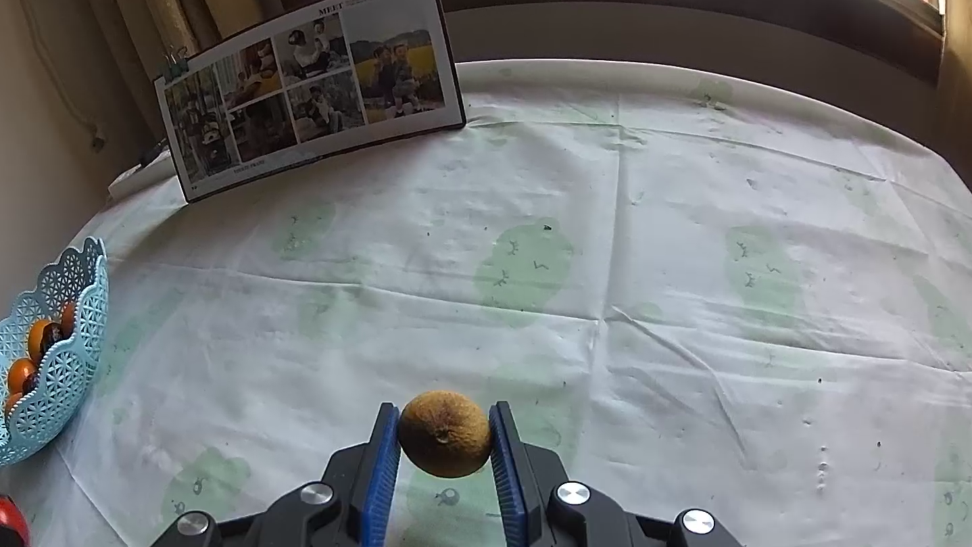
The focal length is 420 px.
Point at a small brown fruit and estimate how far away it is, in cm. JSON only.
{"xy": [442, 425], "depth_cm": 10.7}
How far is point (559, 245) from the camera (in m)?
0.201
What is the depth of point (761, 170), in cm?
21.1
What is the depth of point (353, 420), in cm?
15.8
